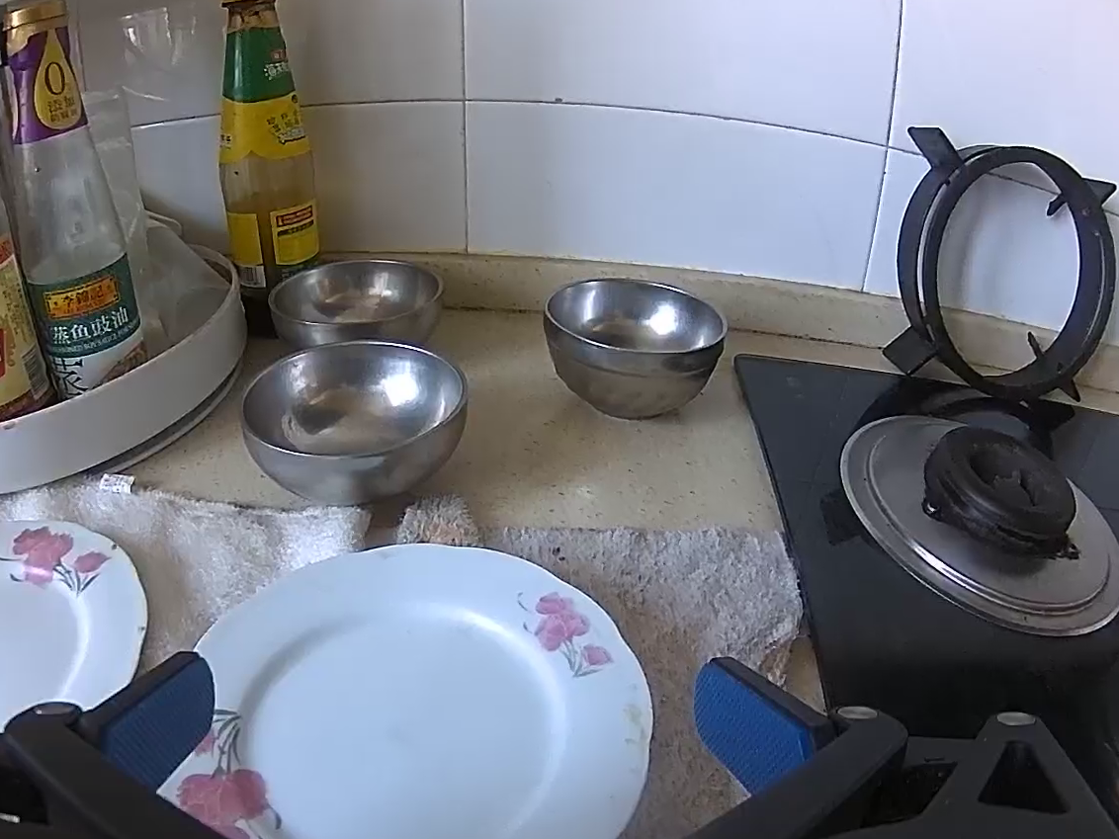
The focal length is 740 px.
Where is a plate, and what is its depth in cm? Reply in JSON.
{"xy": [6, 618], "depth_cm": 29.7}
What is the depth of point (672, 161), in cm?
49.2
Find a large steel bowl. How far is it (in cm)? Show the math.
Location: (358, 422)
Edge pixels: (242, 421), (464, 421)
Size in pixels = 464 - 242 = 222 px
Actual size: about 11.1 cm
Distance from the camera = focal length * actual size / size in pixels = 740 * 11.1 / 222 = 37.0 cm
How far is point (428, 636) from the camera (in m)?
0.29
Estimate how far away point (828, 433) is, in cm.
41.6
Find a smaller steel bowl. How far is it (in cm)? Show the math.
Location: (644, 332)
Edge pixels: (549, 348), (723, 348)
Size in pixels = 723 - 549 = 174 px
Actual size: about 10.1 cm
Distance from the camera = focal length * actual size / size in pixels = 740 * 10.1 / 174 = 43.0 cm
